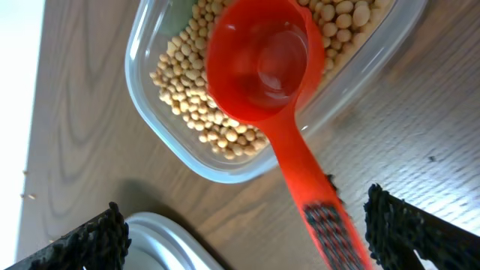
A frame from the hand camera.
**Question:** What direction, left or right, puts the gripper in line with the scoop?
**Answer:** right

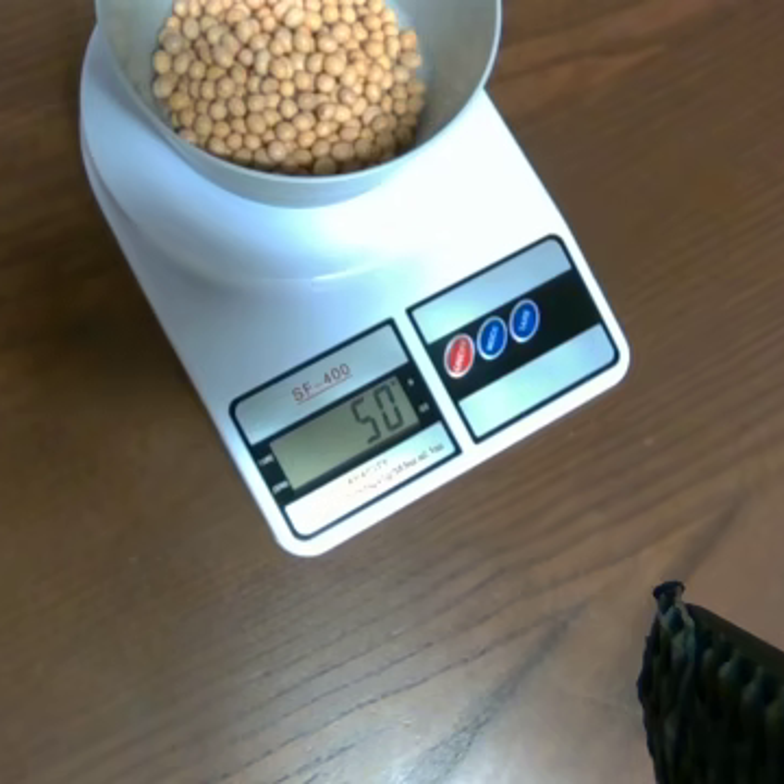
**Question:** What direction, left or right, puts the gripper in line with the display?
**Answer:** right

